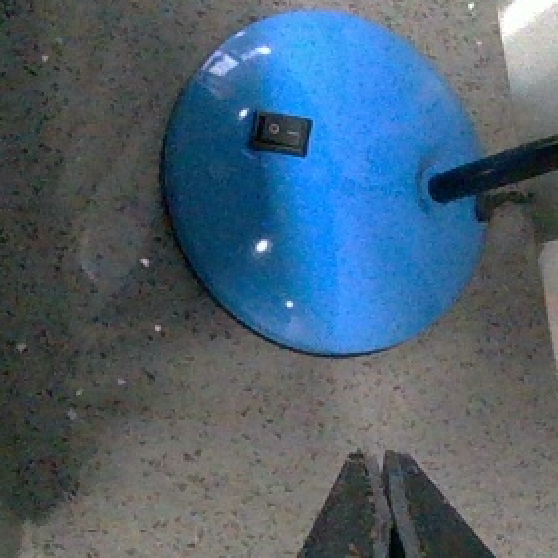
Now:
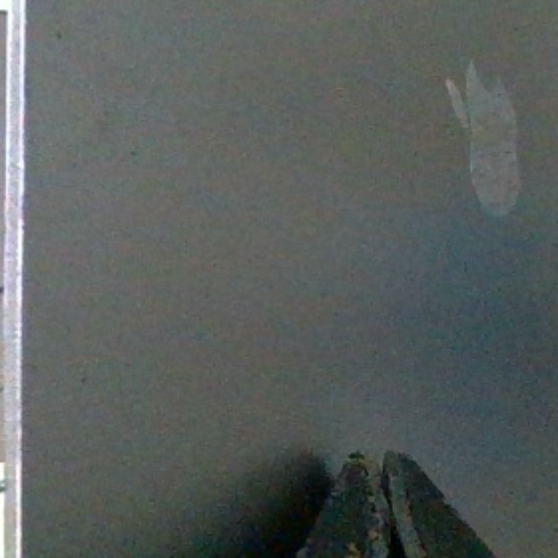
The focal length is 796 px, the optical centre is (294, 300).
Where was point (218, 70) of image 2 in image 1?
out of view
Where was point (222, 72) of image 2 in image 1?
out of view
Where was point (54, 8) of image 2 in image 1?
out of view
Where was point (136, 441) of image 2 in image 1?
out of view
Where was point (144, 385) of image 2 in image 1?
out of view
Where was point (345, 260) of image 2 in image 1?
out of view
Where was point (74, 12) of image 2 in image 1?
out of view
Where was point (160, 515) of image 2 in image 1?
out of view
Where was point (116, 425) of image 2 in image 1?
out of view
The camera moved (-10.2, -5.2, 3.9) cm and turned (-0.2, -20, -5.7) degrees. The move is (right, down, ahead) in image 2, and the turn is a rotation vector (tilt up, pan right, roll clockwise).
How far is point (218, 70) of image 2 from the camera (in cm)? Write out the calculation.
In image 1: out of view, so can't triangulate
Depth: about 9.6 cm
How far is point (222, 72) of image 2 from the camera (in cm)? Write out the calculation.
In image 1: out of view, so can't triangulate
Depth: about 9.7 cm
